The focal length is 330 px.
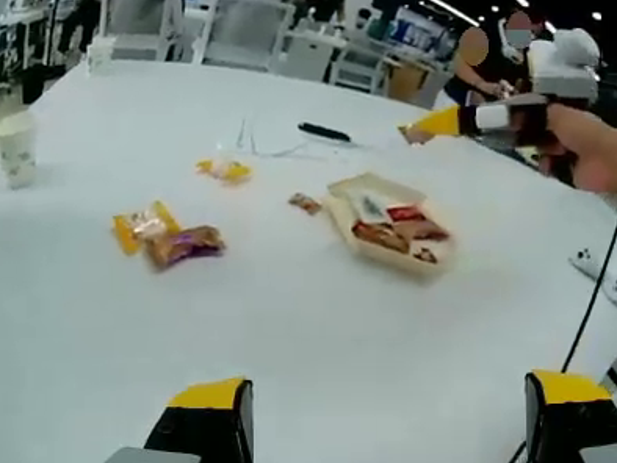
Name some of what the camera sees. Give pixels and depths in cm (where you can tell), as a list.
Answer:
- paper cup (14, 146)
- container (364, 188): 53.0 cm

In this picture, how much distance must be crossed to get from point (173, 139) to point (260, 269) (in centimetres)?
32.2

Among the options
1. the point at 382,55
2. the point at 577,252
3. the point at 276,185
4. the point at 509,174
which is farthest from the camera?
the point at 382,55

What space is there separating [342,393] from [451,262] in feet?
0.94

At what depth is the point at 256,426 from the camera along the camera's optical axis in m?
0.22

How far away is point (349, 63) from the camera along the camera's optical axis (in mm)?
2876

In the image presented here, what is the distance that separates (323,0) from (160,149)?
13.031 ft

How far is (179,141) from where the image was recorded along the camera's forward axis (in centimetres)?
53.1

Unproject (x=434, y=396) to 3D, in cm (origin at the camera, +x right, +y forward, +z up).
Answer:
(11.3, 27.4, -16.1)

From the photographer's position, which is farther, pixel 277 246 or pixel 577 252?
pixel 577 252

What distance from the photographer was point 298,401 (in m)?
0.25

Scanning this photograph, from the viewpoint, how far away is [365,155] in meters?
0.69

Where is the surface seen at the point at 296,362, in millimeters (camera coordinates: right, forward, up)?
(-14, 281, -115)

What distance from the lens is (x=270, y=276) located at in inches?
13.96

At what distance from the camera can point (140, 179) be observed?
1.390 feet

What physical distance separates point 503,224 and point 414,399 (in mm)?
505

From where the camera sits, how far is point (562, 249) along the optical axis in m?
0.61

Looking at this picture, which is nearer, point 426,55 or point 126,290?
point 126,290
